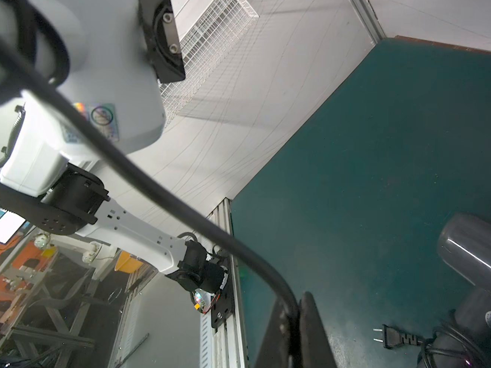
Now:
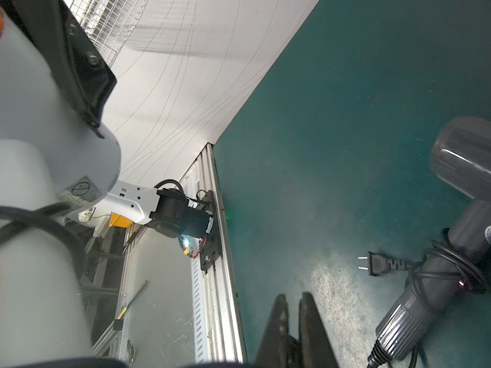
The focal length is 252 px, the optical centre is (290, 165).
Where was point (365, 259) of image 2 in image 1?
[379, 331]
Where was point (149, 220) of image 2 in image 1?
[175, 269]
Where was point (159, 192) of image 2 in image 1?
[186, 242]
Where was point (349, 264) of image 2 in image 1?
[364, 335]
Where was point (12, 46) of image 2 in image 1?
moved
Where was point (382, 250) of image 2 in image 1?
[395, 324]
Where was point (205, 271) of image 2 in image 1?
[215, 329]
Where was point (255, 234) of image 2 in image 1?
[270, 294]
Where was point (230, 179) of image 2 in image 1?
[247, 236]
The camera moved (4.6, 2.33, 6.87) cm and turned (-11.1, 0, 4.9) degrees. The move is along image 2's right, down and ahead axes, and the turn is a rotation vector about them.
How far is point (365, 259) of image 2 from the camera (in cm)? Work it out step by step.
Match in image 1: (379, 331)
Lens distortion: small, but non-square pixels can throw off triangulation
Estimated depth ≈ 33.5 cm
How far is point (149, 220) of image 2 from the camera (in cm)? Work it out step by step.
Match in image 1: (175, 269)
Lens distortion: small, but non-square pixels can throw off triangulation
Estimated depth ≈ 51.5 cm
